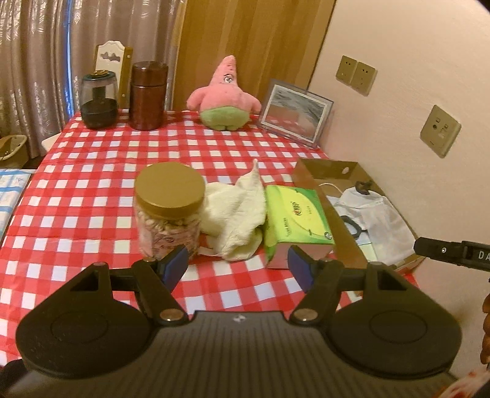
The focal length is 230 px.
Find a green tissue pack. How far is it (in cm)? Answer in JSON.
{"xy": [296, 220], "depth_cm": 34.8}
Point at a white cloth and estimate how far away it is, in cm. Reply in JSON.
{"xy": [390, 235], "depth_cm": 39.1}
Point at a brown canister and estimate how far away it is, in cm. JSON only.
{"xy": [148, 75], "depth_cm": 52.8}
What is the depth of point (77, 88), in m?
1.213
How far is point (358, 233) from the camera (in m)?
0.426
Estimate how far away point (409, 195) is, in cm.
43.6
